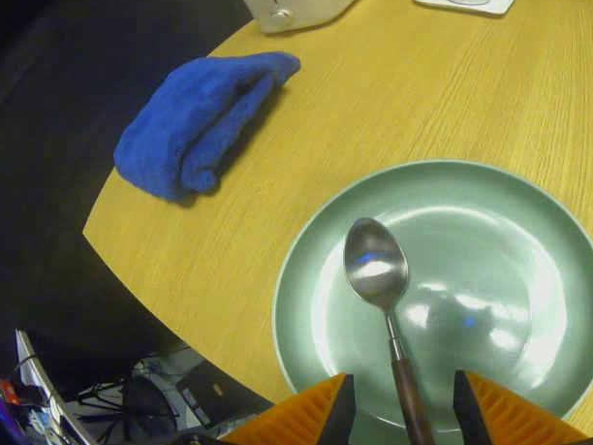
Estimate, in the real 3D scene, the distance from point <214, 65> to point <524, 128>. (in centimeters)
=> 29.0 centimetres
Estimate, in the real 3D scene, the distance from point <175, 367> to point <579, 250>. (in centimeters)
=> 108.7 centimetres
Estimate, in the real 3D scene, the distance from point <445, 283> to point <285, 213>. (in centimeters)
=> 13.4 centimetres
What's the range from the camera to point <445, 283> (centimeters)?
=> 17.2 centimetres
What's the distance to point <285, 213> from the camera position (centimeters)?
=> 24.7 centimetres
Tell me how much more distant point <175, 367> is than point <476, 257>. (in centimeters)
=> 70.8 centimetres
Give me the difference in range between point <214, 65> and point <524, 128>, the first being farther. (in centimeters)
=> 7.5 centimetres
